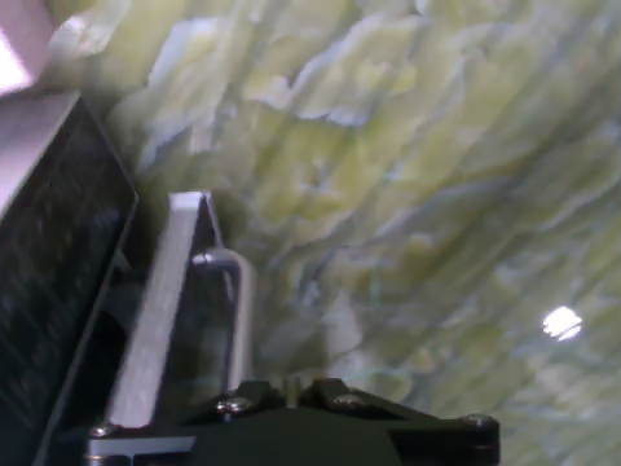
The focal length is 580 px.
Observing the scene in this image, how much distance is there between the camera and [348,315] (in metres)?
0.481

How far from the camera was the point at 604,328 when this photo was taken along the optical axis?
0.474 m

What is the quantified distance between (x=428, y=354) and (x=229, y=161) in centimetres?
23.7

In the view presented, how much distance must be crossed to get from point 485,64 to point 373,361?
0.265m

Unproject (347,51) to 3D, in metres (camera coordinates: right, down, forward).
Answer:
(0.023, -0.113, 0.363)

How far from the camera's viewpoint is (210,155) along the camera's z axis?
1.336 feet

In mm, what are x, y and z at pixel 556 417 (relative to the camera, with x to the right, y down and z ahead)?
(221, 165, 531)

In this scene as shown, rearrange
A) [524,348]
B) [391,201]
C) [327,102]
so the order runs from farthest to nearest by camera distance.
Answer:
1. [524,348]
2. [391,201]
3. [327,102]

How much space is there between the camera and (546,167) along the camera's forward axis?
401mm

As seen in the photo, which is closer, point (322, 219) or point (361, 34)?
point (361, 34)

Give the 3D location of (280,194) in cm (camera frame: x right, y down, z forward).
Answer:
(-2.2, -2.8, 42.2)

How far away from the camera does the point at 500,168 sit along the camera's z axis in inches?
15.86

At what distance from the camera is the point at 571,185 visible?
0.408 meters

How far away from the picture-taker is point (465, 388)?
518mm

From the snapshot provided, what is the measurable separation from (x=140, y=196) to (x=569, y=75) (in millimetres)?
302

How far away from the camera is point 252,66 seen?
14.60 inches

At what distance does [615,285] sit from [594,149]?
0.394ft

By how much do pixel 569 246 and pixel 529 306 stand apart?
0.196ft

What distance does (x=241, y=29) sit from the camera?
358 mm

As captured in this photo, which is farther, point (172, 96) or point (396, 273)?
point (396, 273)

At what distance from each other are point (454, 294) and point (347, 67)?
0.201 m

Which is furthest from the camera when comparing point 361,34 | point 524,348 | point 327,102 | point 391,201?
point 524,348

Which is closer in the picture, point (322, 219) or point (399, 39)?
point (399, 39)
